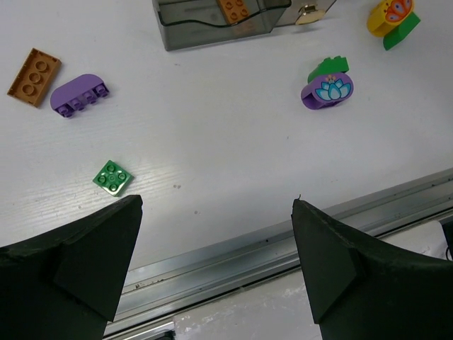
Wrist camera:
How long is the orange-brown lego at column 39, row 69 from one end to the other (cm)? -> 6.3 cm
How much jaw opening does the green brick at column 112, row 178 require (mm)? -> 34 mm
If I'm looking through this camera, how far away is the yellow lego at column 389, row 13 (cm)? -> 39.6 cm
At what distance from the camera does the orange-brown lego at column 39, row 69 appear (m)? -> 0.327 m
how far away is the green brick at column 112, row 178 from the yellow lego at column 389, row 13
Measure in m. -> 0.443 m
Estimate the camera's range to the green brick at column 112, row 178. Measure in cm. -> 32.0 cm
